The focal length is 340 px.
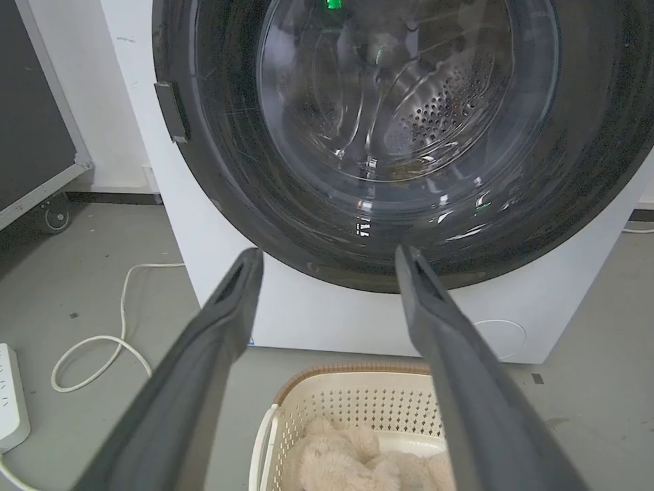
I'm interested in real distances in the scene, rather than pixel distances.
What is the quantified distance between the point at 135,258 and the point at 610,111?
1026 millimetres

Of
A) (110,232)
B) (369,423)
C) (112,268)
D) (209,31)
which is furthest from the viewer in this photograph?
(110,232)

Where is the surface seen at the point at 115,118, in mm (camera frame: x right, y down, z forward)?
(-633, -380, 988)

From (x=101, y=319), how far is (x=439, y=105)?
808 millimetres

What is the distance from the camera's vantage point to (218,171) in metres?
0.384

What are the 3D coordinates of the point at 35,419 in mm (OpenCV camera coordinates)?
(-506, 302, 574)

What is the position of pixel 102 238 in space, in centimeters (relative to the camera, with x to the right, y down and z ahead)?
(-68.1, -2.2, 101.8)

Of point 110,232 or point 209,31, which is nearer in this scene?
point 209,31

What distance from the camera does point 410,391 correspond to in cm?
46.5

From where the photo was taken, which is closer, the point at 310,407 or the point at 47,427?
the point at 310,407

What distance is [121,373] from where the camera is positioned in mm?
640

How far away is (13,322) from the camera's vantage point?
0.761m

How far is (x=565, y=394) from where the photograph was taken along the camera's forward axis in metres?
0.563

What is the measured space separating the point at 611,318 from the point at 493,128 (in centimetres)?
59.8

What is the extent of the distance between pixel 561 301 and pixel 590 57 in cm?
34.2

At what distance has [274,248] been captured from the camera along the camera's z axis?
17.03 inches

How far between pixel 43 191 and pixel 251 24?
3.094ft

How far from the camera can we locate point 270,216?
16.19 inches

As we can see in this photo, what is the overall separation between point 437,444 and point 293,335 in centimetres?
28.4

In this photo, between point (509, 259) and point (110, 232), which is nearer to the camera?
point (509, 259)

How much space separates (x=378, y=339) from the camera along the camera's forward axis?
58.1 centimetres

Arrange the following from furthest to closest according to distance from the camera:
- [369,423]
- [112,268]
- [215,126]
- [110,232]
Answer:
[110,232], [112,268], [369,423], [215,126]

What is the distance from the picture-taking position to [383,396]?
47.6cm
